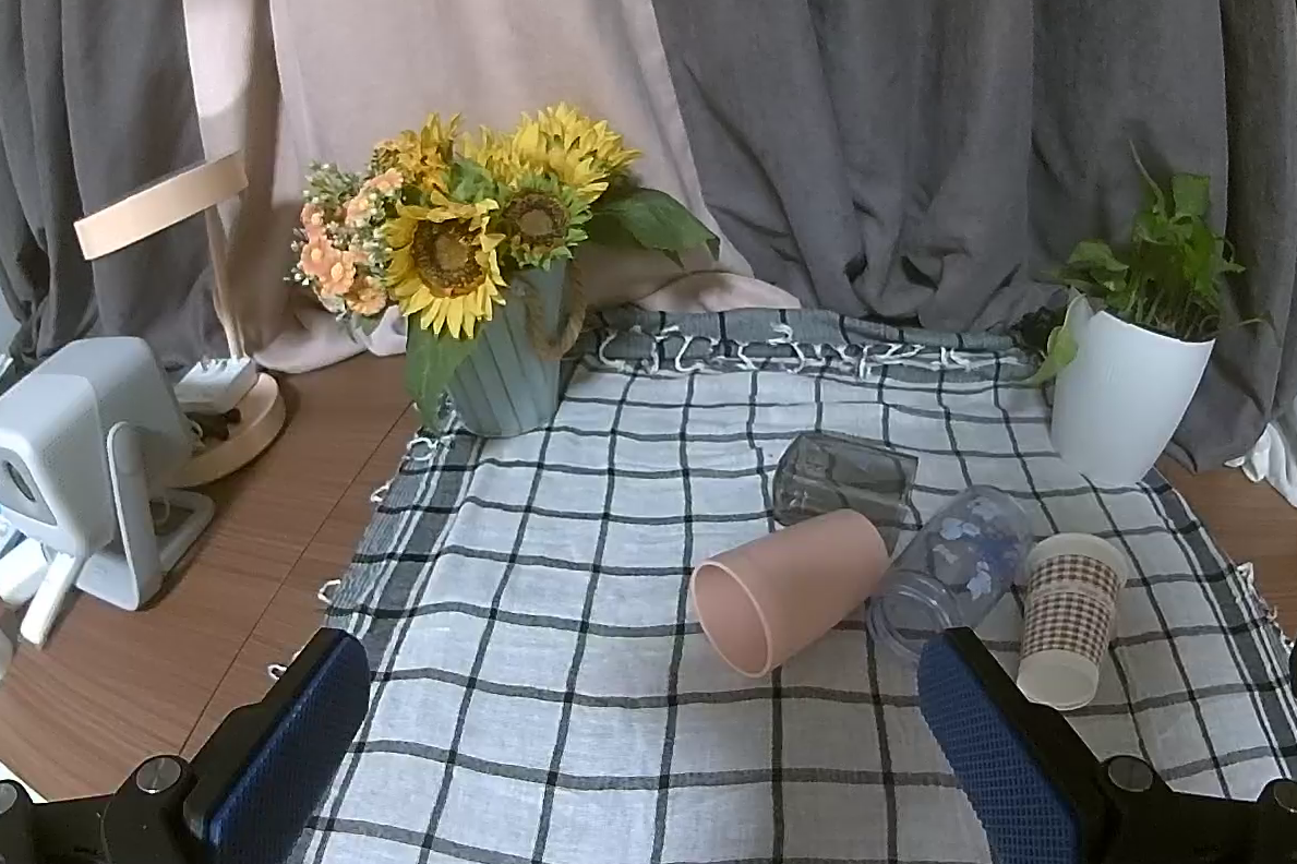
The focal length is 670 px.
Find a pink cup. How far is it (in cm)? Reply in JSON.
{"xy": [780, 590], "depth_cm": 34.2}
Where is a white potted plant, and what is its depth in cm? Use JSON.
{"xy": [1131, 349], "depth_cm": 40.7}
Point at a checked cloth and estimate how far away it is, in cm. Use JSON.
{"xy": [574, 837], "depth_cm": 29.6}
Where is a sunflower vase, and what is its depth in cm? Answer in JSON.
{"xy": [507, 384], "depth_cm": 54.9}
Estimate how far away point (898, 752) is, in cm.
32.1
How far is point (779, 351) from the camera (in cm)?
65.6
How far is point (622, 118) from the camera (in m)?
0.550
